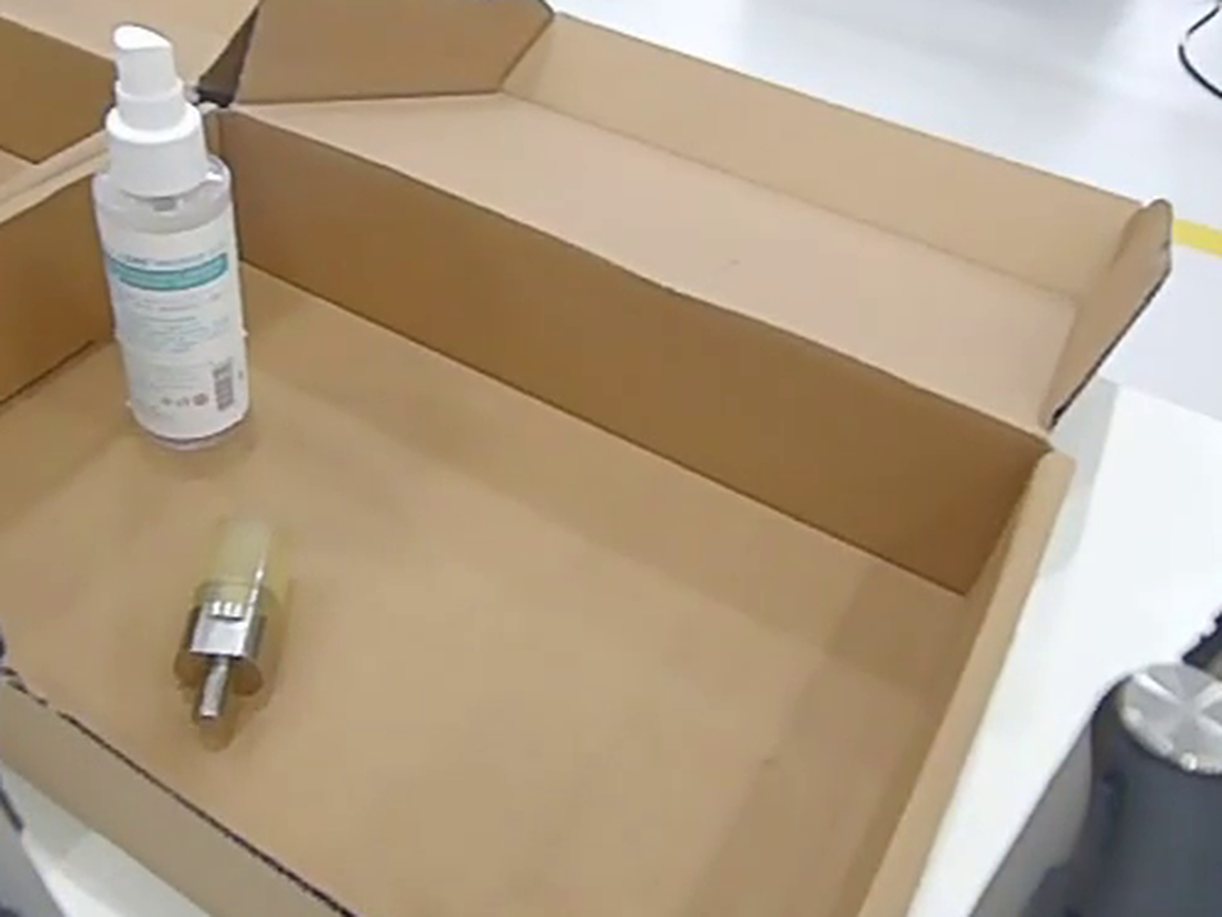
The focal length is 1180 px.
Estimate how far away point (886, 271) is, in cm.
51.4
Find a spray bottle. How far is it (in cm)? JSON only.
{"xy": [173, 279], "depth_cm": 37.3}
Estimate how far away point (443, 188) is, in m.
0.421
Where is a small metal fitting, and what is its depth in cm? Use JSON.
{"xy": [224, 642], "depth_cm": 32.6}
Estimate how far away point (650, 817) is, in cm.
31.6
